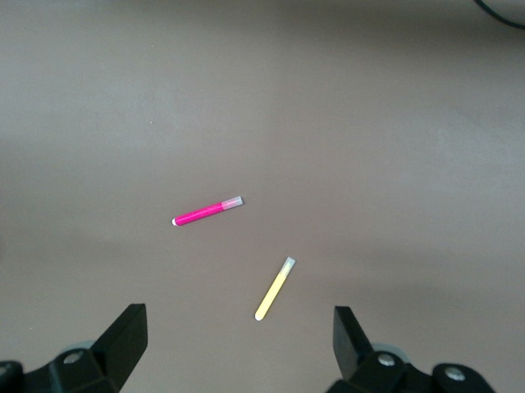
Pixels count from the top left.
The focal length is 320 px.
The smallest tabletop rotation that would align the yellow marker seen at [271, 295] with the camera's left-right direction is 61 deg.
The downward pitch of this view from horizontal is 84 deg.
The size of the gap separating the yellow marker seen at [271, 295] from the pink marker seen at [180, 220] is 0.13 m.
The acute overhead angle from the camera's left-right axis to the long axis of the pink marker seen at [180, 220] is 19 deg.
